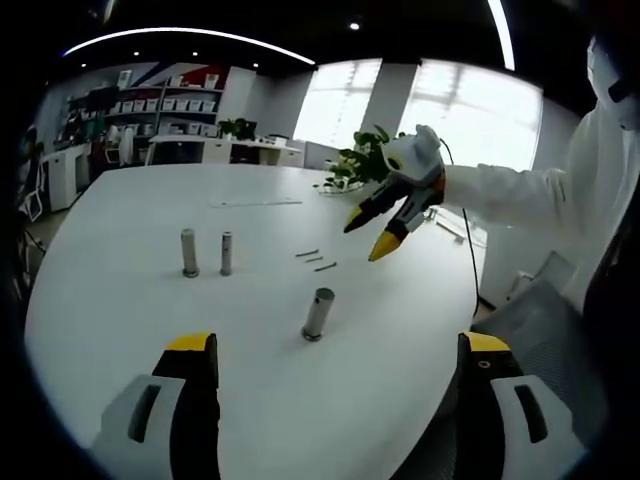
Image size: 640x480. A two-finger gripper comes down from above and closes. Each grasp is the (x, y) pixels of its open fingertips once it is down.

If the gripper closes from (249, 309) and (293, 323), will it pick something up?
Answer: No

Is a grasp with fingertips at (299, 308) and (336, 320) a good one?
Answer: Yes

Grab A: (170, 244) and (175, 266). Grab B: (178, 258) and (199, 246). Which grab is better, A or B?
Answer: B

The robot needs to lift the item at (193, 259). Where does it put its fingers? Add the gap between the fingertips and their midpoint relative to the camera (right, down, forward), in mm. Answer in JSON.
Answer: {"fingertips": [[174, 253], [202, 251]], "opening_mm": 41, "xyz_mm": [-194, 12, 234]}

